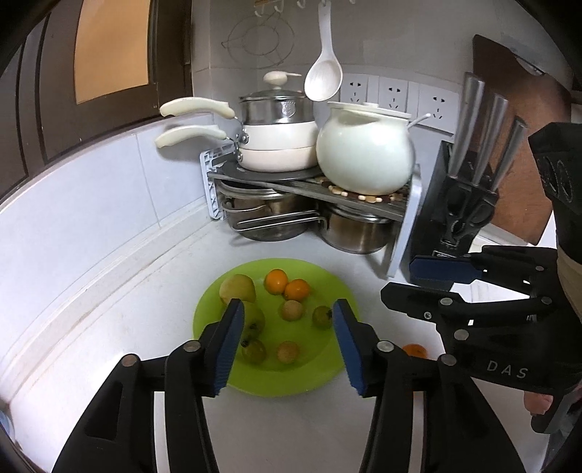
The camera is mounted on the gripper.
Q1. Is the camera closer to the big white ceramic pot near x=364, y=153 than to the spot at pixel x=351, y=389? Yes or no?
A1. no

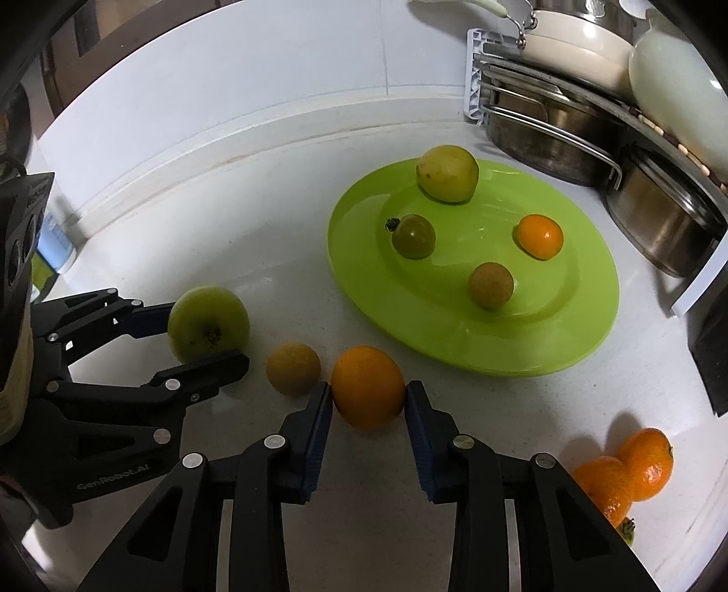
Q2. Is the camera closer to the orange near x=367, y=386 than to the spot at pixel x=246, y=284? Yes or no?
A2. yes

